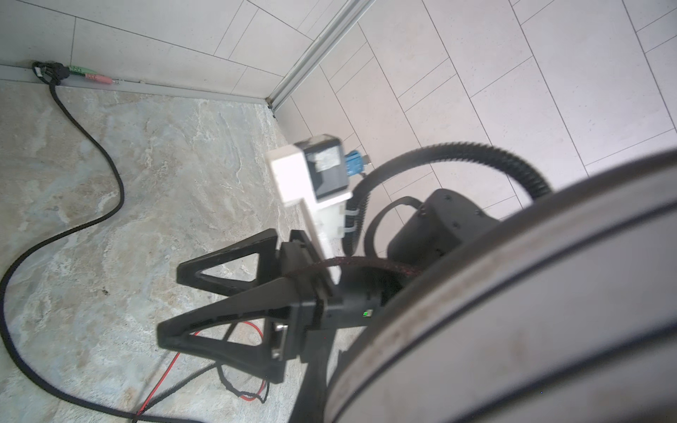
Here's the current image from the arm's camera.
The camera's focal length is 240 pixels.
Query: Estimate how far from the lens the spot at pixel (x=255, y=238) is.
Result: Roughly 19.9 centimeters.
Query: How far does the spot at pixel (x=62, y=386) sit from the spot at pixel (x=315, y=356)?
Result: Roughly 31.9 centimeters.
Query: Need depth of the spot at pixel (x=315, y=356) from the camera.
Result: Roughly 8.7 centimeters.
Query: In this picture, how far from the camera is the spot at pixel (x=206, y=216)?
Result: Roughly 42.0 centimeters.
